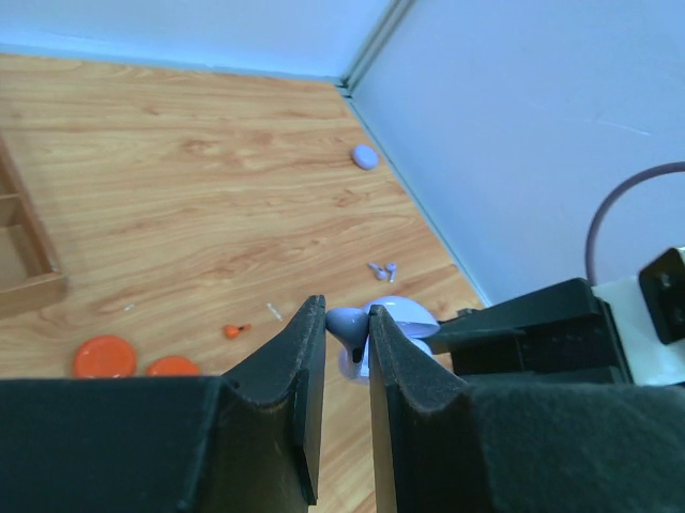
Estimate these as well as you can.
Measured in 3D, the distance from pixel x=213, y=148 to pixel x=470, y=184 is 47 cm.
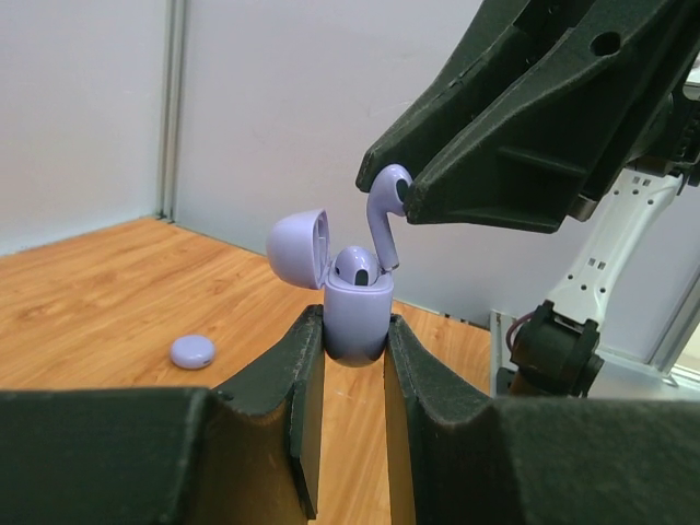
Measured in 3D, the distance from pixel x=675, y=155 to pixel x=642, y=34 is 16 cm.
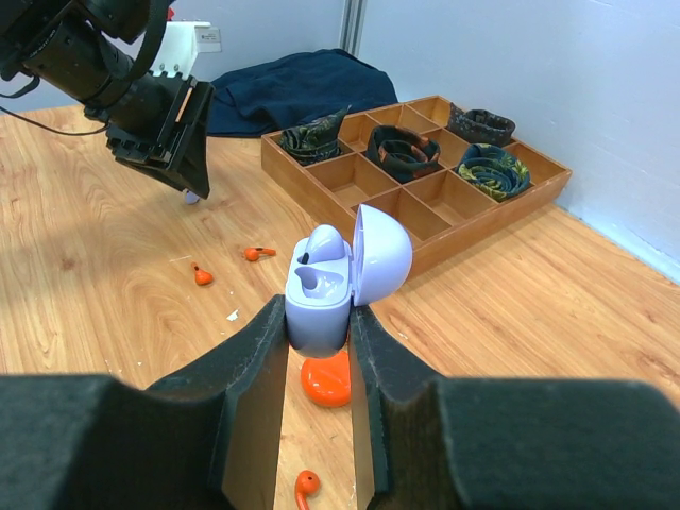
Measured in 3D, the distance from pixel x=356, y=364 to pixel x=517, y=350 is 35 cm.
